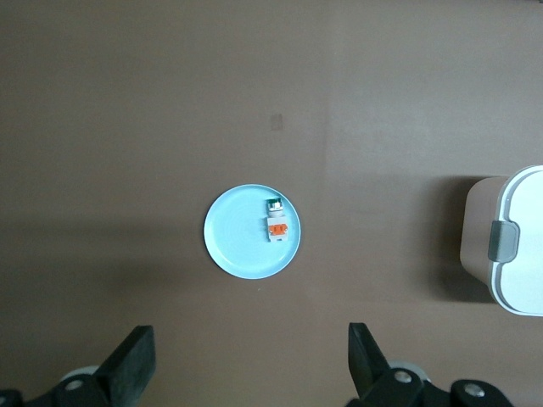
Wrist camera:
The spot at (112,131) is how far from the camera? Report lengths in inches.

Somewhere near 24.4 inches.

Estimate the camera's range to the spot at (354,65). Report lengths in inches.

Roughly 24.2 inches.

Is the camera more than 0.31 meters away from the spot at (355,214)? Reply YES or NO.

YES.

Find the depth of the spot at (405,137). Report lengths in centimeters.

Its depth is about 63.2 centimeters.

